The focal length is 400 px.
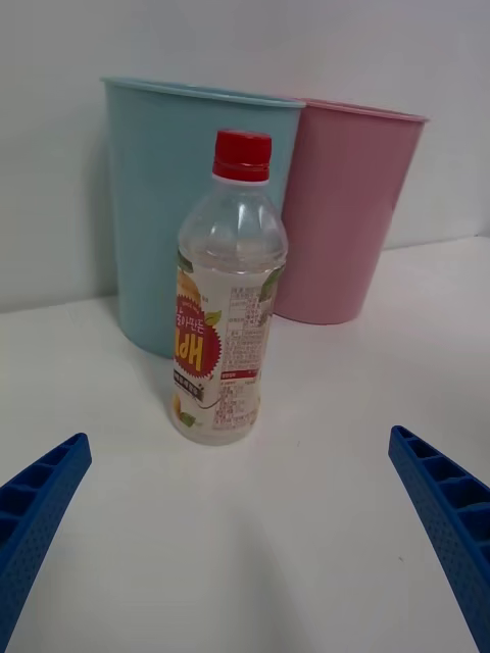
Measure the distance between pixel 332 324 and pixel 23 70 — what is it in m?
0.39

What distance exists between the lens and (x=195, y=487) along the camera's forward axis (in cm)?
26.4

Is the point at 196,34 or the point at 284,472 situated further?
the point at 196,34

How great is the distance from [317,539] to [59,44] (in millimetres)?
426

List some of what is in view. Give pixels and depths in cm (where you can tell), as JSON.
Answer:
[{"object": "pink bin", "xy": [347, 204], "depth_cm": 39.7}, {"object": "small clear PET bottle", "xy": [227, 315]}, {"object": "light blue bin", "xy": [185, 204]}]

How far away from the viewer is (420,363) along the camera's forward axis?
1.385ft

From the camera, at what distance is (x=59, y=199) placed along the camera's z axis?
39.3 centimetres

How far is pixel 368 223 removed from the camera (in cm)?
41.6

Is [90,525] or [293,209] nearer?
[90,525]

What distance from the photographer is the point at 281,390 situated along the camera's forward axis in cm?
36.1

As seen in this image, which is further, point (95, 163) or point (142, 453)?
point (95, 163)

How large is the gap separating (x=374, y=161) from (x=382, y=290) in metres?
0.24

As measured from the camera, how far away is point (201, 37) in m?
0.39

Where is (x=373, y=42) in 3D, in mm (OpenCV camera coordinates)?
(160, -354, 491)

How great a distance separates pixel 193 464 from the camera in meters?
0.28

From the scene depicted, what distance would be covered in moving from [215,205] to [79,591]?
8.42 inches

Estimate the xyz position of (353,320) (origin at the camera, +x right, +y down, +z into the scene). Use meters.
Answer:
(0.135, -0.009, 0.490)

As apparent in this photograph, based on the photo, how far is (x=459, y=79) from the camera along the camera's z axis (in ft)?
1.98
